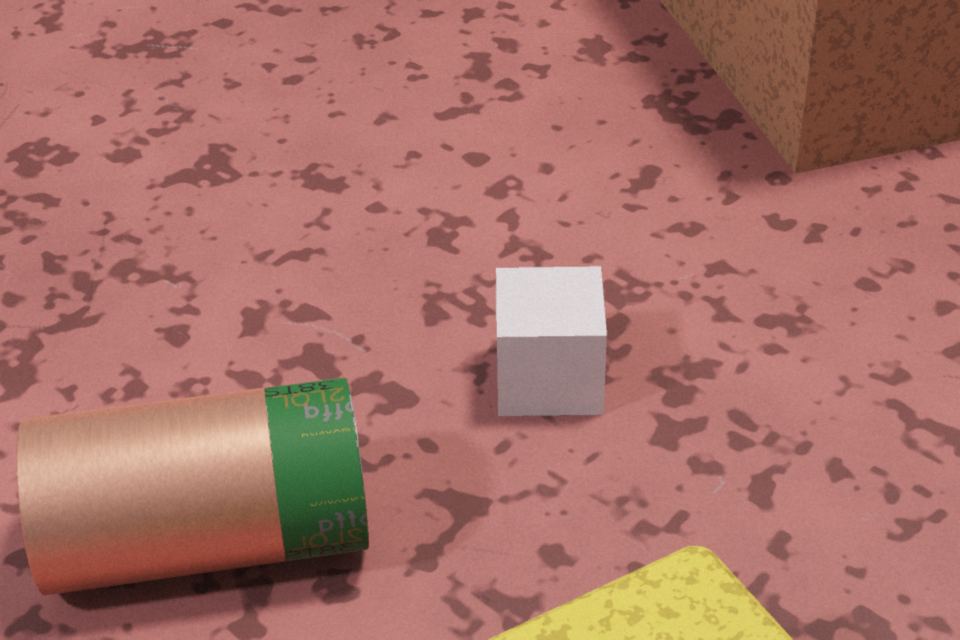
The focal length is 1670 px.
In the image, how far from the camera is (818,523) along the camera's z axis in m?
0.326

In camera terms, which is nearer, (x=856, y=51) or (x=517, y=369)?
(x=517, y=369)

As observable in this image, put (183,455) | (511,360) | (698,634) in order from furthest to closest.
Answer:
(511,360) > (183,455) > (698,634)

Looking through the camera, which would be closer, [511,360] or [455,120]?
[511,360]

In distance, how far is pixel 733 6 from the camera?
0.431 meters

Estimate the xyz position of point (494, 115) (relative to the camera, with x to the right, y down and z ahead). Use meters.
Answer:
(0.004, -0.054, 0.437)

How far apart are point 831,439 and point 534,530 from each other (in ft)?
0.217

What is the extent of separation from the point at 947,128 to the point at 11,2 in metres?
0.267

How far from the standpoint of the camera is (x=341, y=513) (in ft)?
0.995

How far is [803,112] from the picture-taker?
0.403 metres

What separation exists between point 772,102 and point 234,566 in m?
0.190

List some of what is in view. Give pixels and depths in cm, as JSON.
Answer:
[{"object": "cube", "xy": [550, 341], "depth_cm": 33.7}]

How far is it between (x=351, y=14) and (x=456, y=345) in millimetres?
147

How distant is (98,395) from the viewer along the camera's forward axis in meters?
0.358

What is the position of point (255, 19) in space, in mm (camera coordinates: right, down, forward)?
(-64, -86, 477)

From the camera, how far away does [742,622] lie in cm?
26.4

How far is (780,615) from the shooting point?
30.9 centimetres

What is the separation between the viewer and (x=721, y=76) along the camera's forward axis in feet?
1.470
